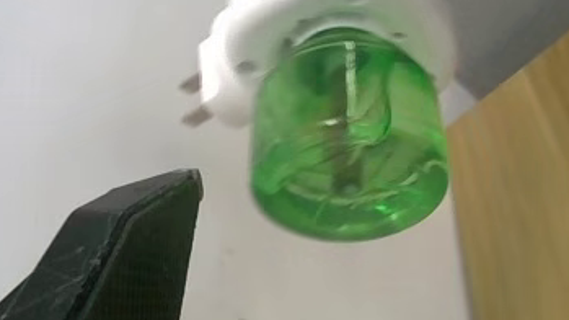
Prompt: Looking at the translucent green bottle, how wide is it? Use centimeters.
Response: 4.1 cm

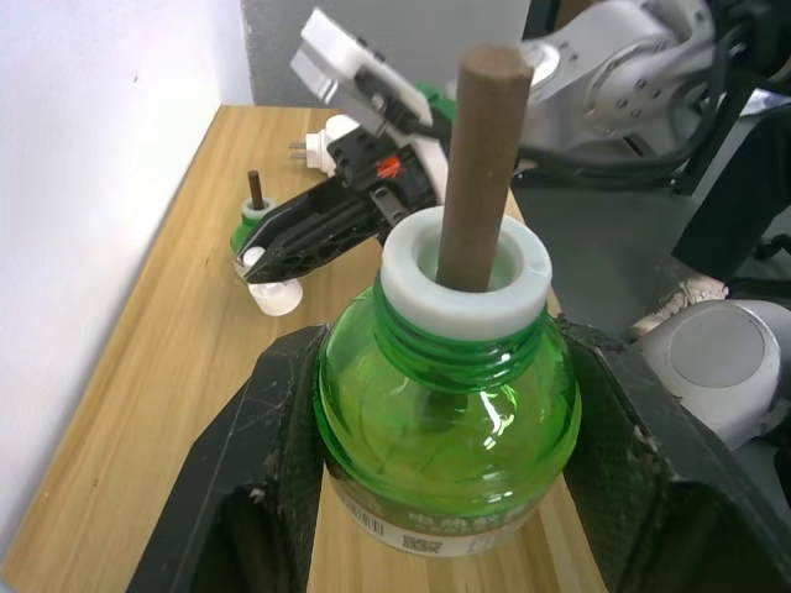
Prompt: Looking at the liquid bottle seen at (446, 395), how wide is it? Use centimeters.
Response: 4.0 cm

